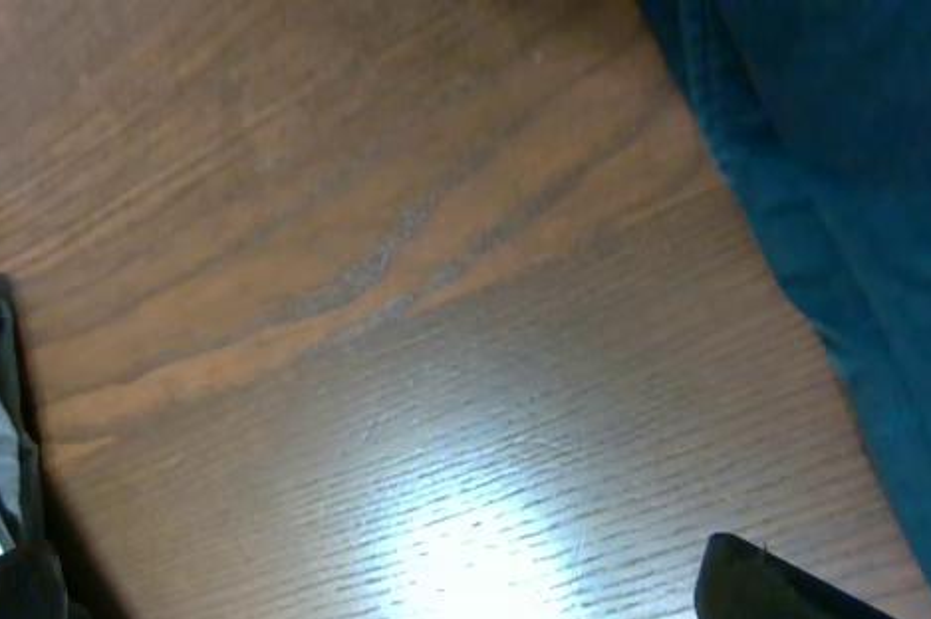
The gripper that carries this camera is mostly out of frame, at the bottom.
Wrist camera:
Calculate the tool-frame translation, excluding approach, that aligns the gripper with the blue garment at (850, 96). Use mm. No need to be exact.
Right 126 mm / up 63 mm

